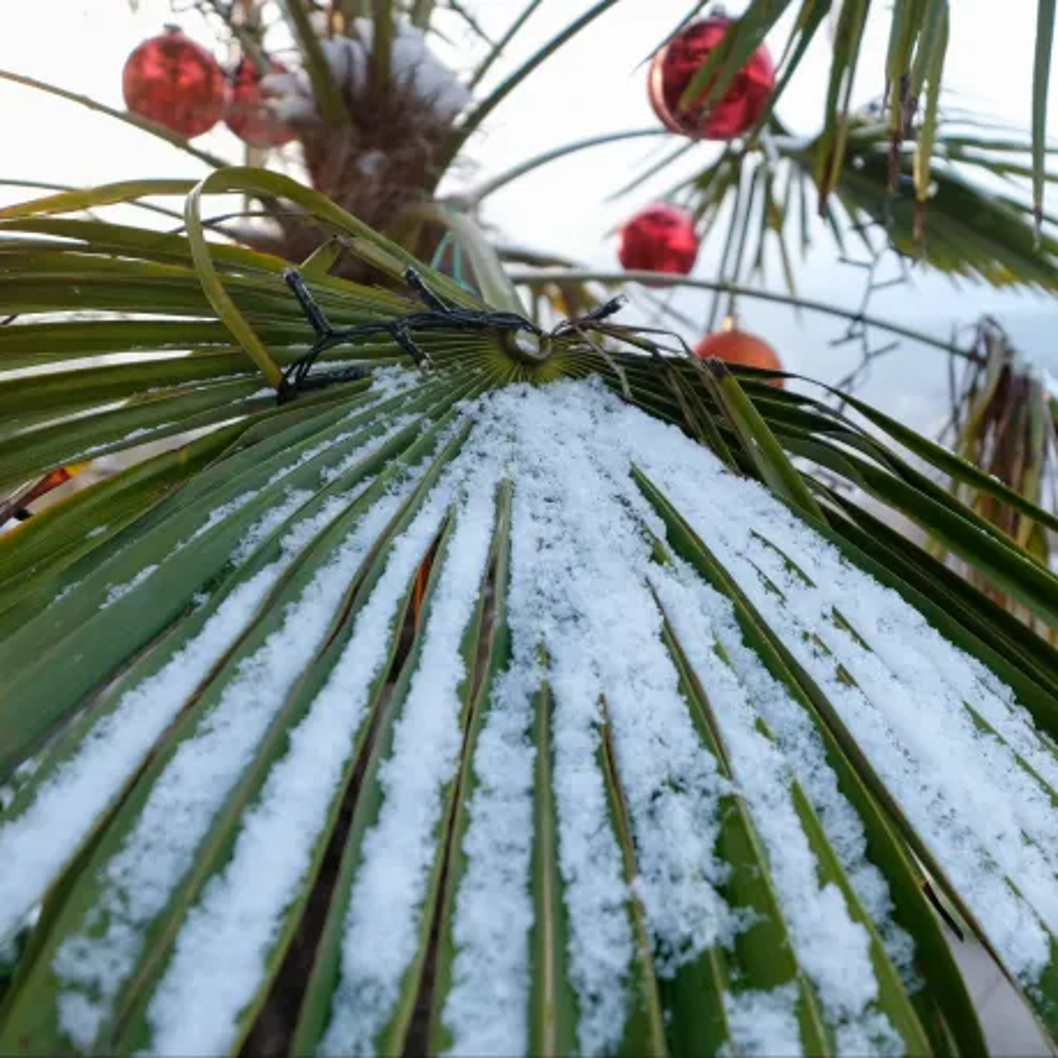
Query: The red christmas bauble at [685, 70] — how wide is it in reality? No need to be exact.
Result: 87mm
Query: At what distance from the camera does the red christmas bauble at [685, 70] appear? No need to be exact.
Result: 919mm
